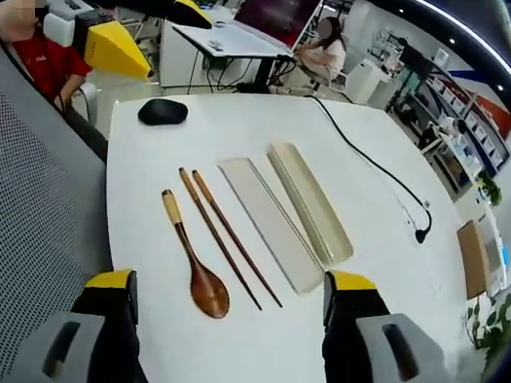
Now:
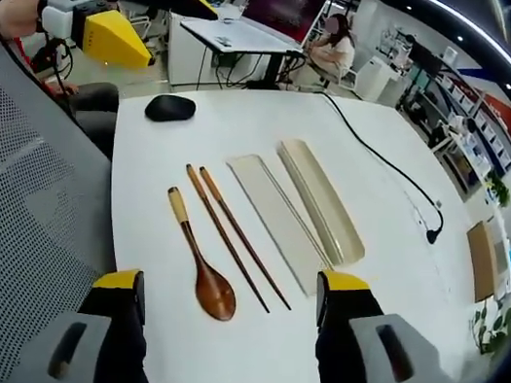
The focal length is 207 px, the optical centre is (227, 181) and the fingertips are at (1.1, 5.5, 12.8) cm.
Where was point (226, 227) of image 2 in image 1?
[218, 228]
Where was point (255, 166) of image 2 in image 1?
[245, 169]
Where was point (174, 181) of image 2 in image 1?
[168, 184]
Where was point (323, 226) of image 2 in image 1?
[312, 226]
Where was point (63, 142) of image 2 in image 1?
[60, 145]
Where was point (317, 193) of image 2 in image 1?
[306, 195]
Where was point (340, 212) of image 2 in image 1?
[328, 212]
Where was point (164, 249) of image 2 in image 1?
[158, 249]
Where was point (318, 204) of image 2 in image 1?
[307, 205]
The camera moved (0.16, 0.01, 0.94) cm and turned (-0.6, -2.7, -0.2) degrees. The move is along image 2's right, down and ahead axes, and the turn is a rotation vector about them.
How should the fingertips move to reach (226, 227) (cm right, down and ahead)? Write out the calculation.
Same point in image 1: (218, 228)
Lens distortion: small
Without the rotation = (218, 228) rotated by (0.6, 2.7, 0.2) degrees = (228, 226)
Parallax in x = 228 − 226 = 2 px, too small to triangulate
Depth ≈ 25.7 cm
Right of the camera ≈ -0.1 cm
Down from the camera ≈ 5.9 cm
From the fingertips = (right, down, depth) − fingertips = (-0.1, 5.9, 25.7) − (1.1, 5.5, 12.8) = (-1.2, 0.4, 12.9) cm
Would the fingertips close on that exact spot? no
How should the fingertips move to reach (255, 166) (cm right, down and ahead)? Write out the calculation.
Same point in image 1: (245, 169)
Lens distortion: small
Without the rotation = (245, 169) rotated by (0.6, 2.7, 0.2) degrees = (255, 167)
Parallax in y = 167 − 166 = 1 px, too small to triangulate
Depth ≈ 32.7 cm
Right of the camera = (x − centre x) × depth / focal length = (255 − 227) × 32.7 / 207 = 4.4 cm
Down from the camera = (y − centre y) × depth / focal length = (166 − 181) × 32.7 / 207 = -2.4 cm
From the fingertips = (right, down, depth) − fingertips = (4.4, -2.4, 32.7) − (1.1, 5.5, 12.8) = (3.3, -7.9, 19.9) cm
Would the fingertips close on that exact spot? no
